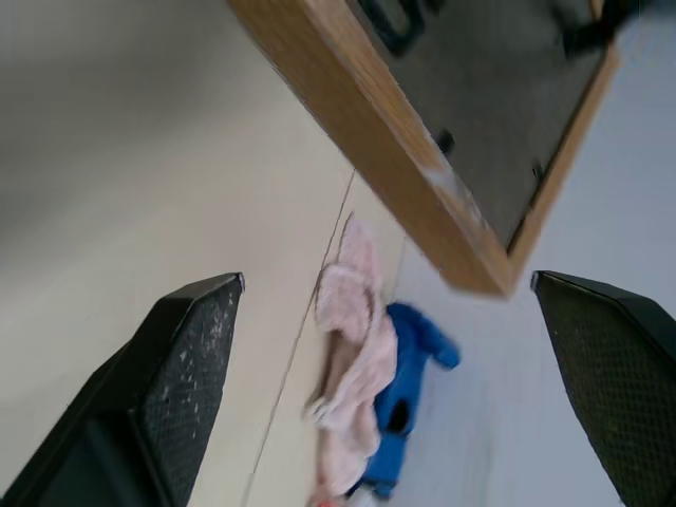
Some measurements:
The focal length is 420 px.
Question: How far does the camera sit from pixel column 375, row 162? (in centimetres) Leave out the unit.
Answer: 10.7

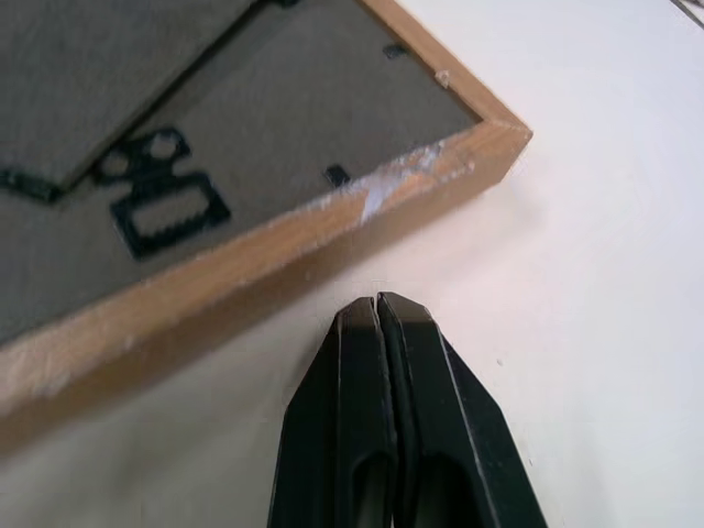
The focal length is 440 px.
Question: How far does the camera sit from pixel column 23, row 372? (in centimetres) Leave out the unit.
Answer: 6.9

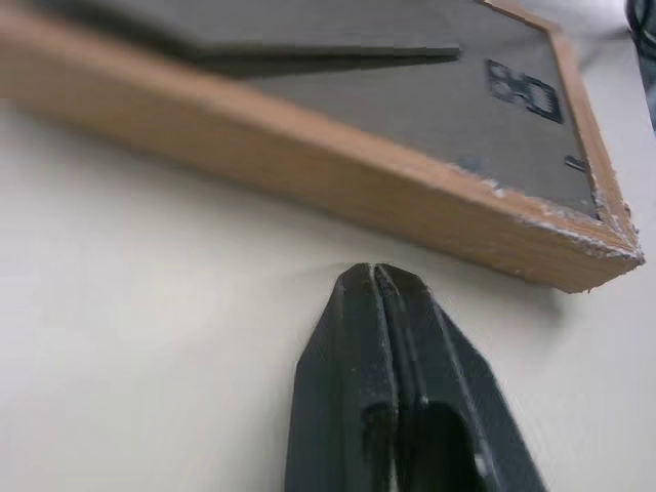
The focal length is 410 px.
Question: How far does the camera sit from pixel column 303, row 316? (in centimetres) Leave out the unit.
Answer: 9.1

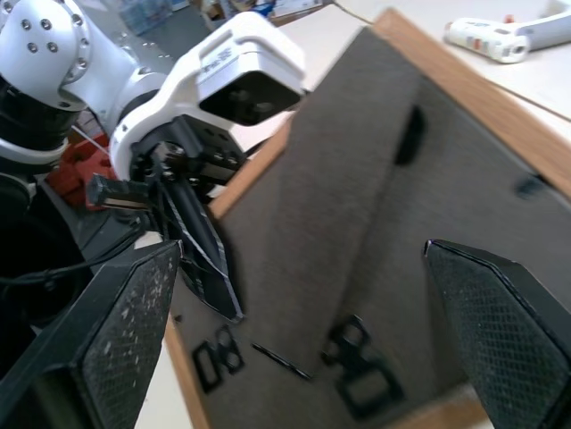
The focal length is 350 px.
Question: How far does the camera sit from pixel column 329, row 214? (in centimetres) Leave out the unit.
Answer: 12.0

